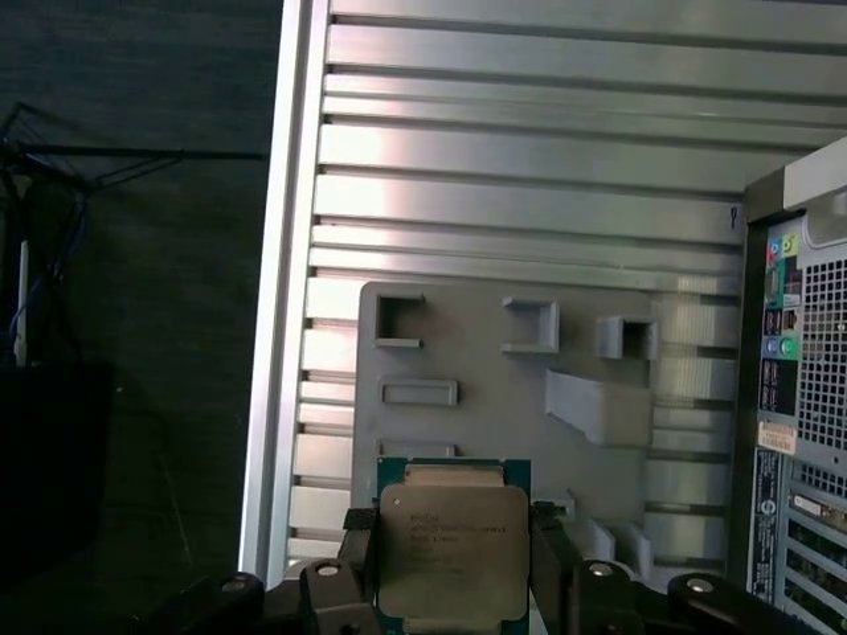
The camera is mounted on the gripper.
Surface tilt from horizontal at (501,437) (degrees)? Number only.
1

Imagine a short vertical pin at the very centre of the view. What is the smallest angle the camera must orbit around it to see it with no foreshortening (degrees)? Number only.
87

